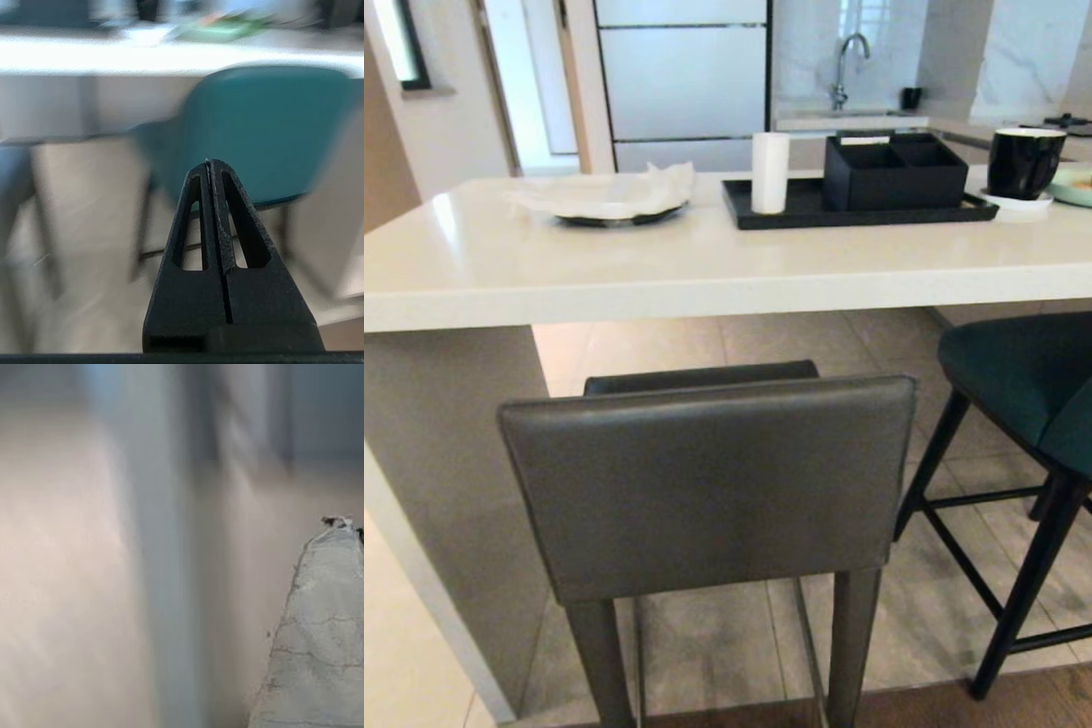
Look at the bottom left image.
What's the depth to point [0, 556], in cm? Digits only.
198.5
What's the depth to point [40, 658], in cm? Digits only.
157.4
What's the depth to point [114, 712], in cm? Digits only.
140.3
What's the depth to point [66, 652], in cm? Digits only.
159.0
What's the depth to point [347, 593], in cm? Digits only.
11.0
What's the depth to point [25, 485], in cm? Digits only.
236.2
